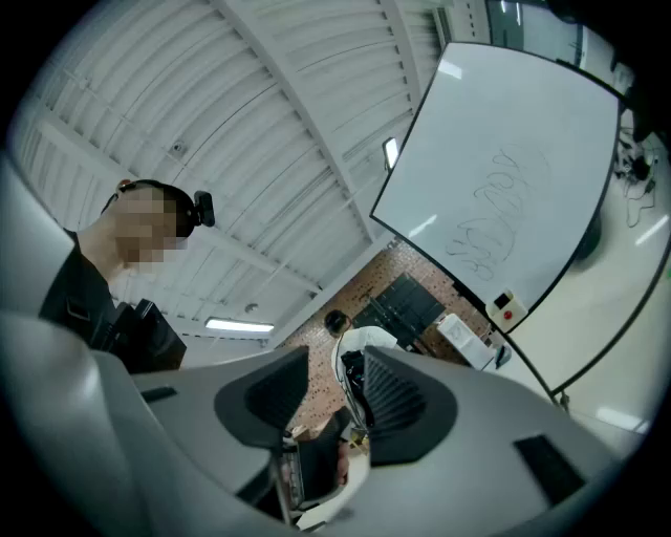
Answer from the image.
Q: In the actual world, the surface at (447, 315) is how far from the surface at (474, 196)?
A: around 2.31 m
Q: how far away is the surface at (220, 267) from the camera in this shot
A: around 1.83 m
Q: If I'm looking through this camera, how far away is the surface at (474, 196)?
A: around 0.47 m
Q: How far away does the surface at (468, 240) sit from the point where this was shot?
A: around 0.52 m
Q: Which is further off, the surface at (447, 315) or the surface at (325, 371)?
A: the surface at (325, 371)
